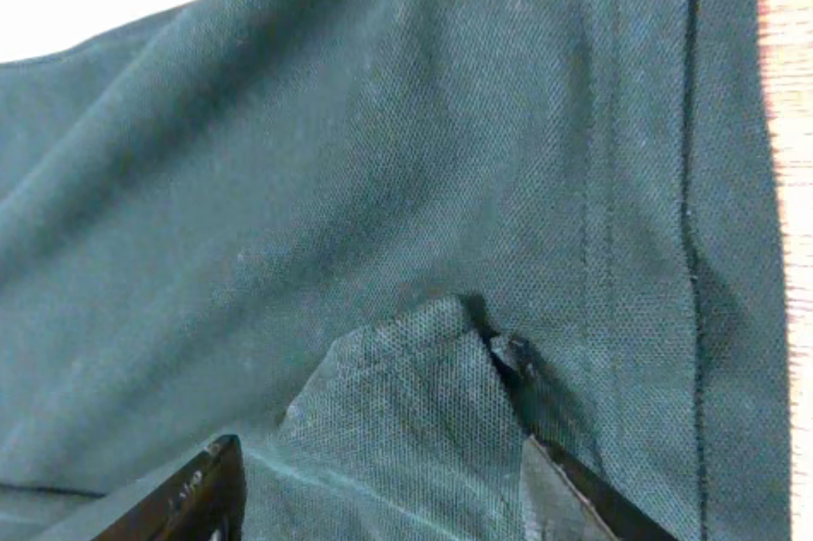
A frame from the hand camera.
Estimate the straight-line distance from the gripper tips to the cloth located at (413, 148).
0.076 metres
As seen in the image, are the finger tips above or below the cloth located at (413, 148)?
below
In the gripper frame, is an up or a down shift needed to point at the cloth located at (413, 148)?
up
